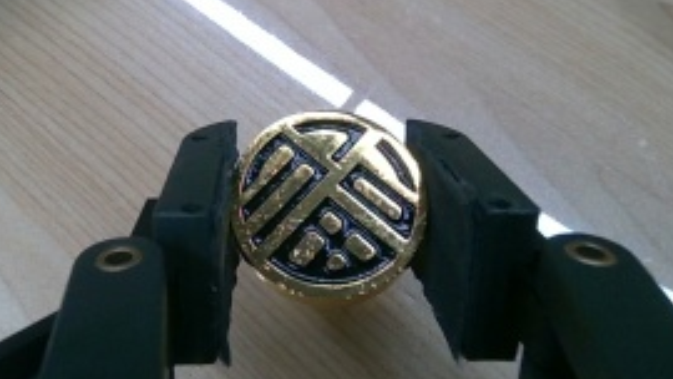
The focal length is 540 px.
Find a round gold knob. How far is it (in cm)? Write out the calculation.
Position in the image: (327, 218)
Opposite edges: (329, 113), (329, 297)
Apparent span = 297 − 113 = 184 px
True span ≈ 3.1 cm
Distance = focal length × true span ÷ apparent span = 540 × 3.1 ÷ 184 = 9.1 cm
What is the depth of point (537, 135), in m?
0.14
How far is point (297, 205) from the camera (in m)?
0.09
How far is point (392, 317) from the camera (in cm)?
12.1
